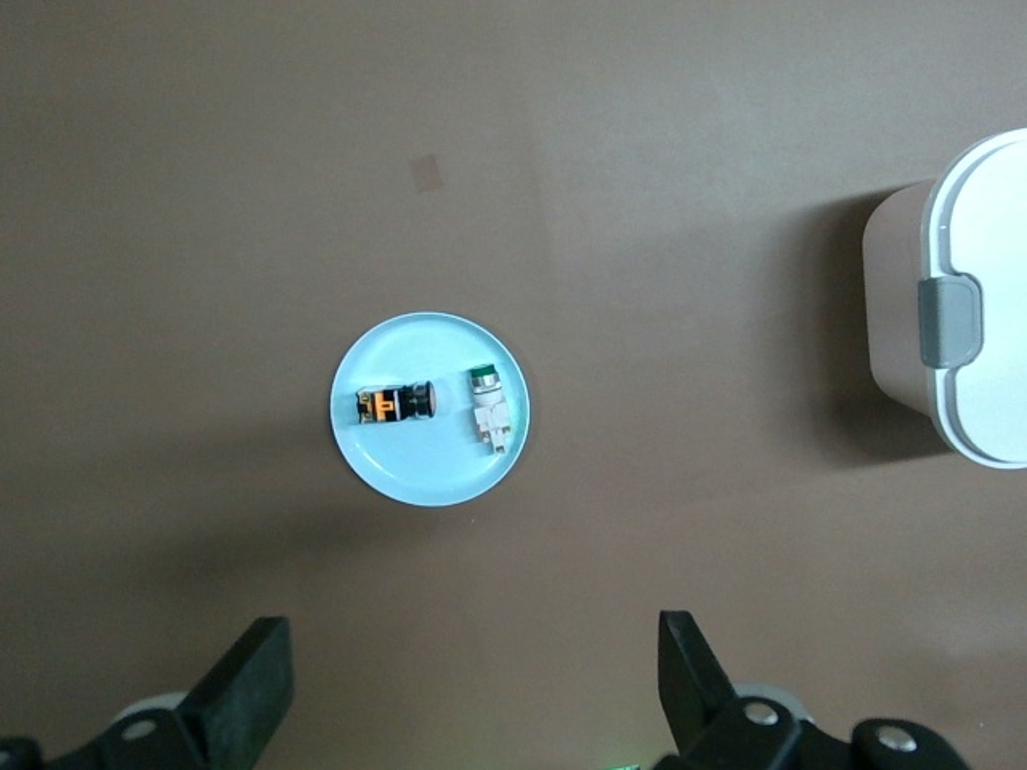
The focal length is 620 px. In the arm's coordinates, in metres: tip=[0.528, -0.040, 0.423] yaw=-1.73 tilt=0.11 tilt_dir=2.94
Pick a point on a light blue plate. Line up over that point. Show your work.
Light blue plate: at (434, 461)
Where the gripper would land: (509, 369)
Offset right in the picture ≈ -0.075 m
Offset up in the picture ≈ -0.090 m
Picture right, in the arm's axes = (cos(yaw), sin(yaw)) = (cos(-1.73), sin(-1.73)) = (-0.159, -0.987)
Picture up, in the arm's axes = (-sin(yaw), cos(yaw)) = (0.987, -0.159)
Move = offset right * picture right + offset up * picture up = -0.075 * (-0.159, -0.987) + (-0.090) * (0.987, -0.159) = (-0.077, 0.088) m
Target = tip + move = (0.528, -0.040) + (-0.077, 0.088) = (0.451, 0.048) m
Distance to move = sqrt((-0.077)^2 + 0.088^2) = 0.117 m
Lined up before moving (within 0.02 m)? 0.117 >= 0.02, so no
